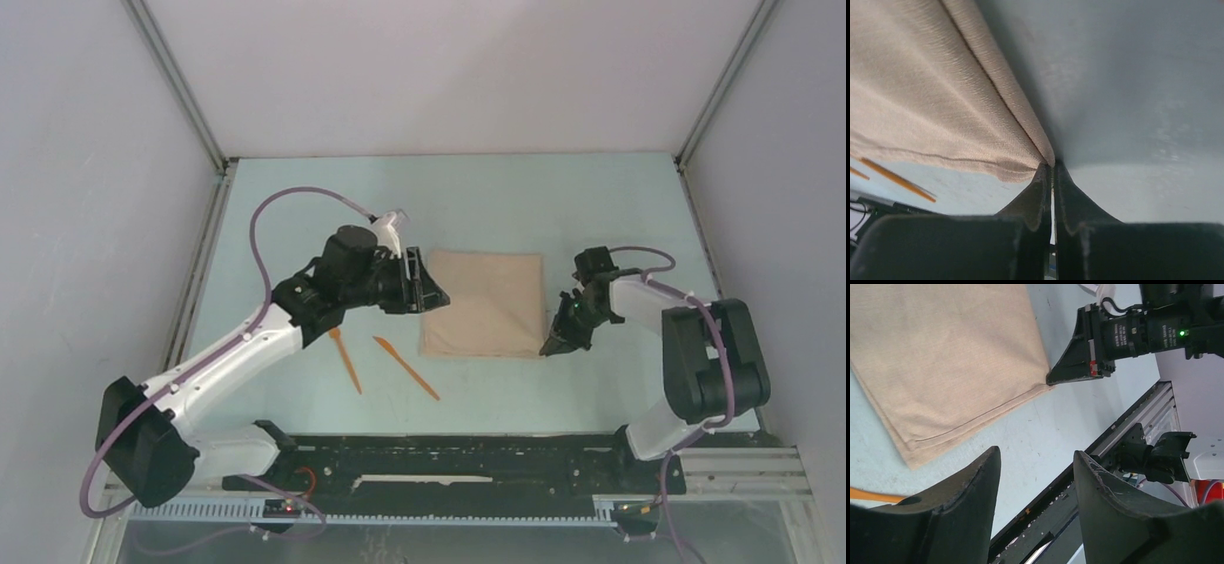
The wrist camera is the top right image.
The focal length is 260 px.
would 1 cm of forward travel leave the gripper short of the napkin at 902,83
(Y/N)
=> Y
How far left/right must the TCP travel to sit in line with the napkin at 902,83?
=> 79 mm to the left to line up with the napkin at 902,83.
